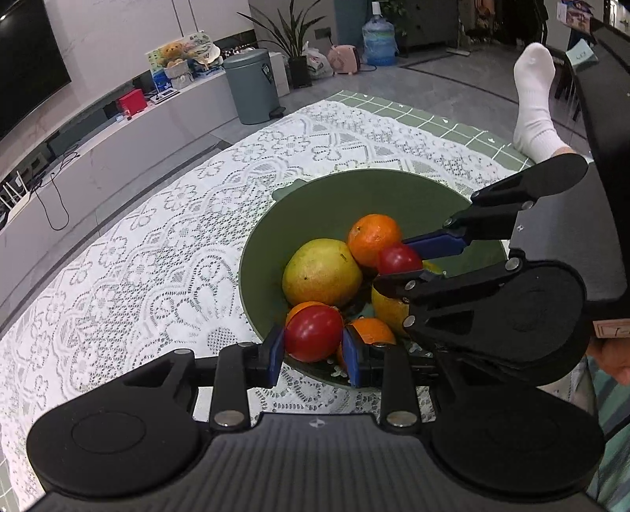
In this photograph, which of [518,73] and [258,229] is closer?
[258,229]

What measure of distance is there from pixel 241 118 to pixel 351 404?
164.3 cm

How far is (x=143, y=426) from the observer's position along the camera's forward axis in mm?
50

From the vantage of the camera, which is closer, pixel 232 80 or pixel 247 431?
pixel 247 431

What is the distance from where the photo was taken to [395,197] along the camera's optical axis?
0.267 meters

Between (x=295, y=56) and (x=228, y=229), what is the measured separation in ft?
6.066

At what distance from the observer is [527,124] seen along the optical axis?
1.111 feet

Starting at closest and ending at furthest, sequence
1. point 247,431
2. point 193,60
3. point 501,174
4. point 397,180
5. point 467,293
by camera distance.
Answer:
point 247,431, point 467,293, point 397,180, point 501,174, point 193,60

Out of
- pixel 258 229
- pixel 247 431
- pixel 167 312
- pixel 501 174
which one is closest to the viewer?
pixel 247 431

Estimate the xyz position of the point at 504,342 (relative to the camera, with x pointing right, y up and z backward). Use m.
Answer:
(0.064, -0.027, -0.082)

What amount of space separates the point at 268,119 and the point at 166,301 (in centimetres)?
146.6

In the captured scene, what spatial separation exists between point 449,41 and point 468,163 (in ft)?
10.881

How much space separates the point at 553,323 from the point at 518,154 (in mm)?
471

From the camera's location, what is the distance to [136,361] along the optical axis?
259 mm

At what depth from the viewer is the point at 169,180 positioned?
1.278 metres

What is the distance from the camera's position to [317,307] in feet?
0.489

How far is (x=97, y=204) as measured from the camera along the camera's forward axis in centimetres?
125.4

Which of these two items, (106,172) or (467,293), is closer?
(467,293)

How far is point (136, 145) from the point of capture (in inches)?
49.66

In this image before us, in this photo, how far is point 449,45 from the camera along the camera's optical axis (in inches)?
94.70

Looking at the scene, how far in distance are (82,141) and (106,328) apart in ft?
5.269

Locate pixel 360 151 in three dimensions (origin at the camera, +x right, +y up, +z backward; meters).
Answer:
(0.068, 0.171, -0.427)

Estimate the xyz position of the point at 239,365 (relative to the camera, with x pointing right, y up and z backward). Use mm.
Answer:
(-25, -33, -89)
